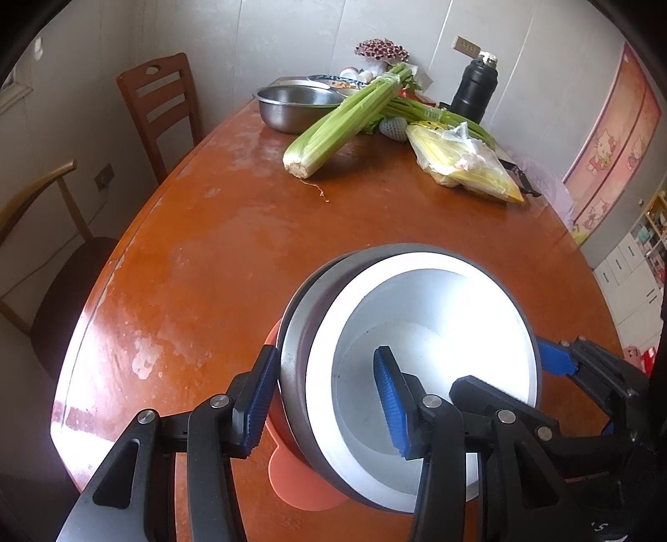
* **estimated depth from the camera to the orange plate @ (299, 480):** 10 centimetres
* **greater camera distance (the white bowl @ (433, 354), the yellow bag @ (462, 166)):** the yellow bag
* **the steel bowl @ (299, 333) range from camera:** 10 centimetres
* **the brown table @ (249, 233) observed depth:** 24 centimetres
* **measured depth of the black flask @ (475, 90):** 46 centimetres
